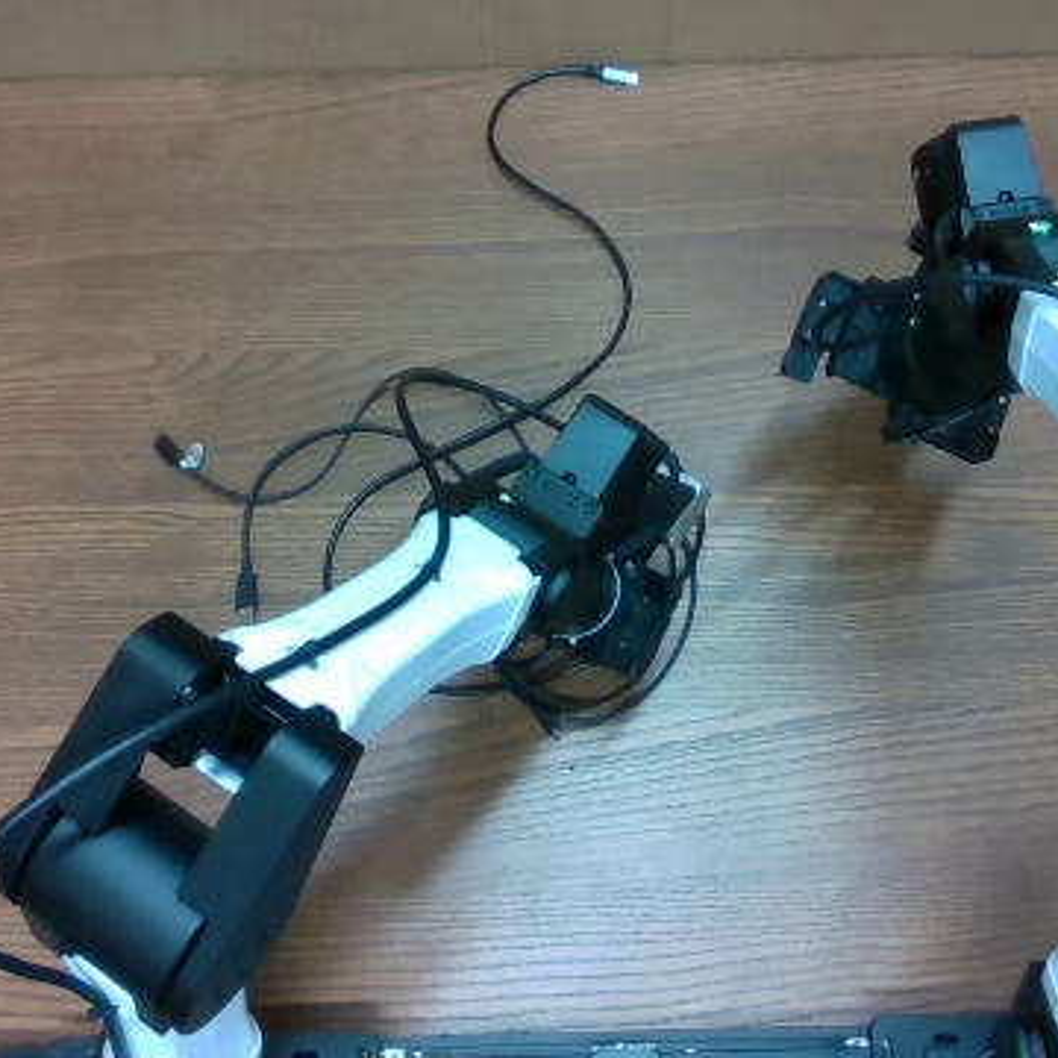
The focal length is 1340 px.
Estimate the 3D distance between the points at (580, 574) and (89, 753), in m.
0.264
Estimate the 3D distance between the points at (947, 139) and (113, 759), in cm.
52.2
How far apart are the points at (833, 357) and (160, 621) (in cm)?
45.9
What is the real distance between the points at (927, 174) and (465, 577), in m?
0.346
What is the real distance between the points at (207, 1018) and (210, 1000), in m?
0.015
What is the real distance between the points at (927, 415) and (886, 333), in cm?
5.5
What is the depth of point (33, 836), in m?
0.471
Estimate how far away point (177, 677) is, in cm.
46.5
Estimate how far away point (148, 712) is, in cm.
46.6
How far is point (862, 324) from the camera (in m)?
0.796
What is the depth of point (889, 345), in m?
0.784
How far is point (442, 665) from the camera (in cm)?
58.4
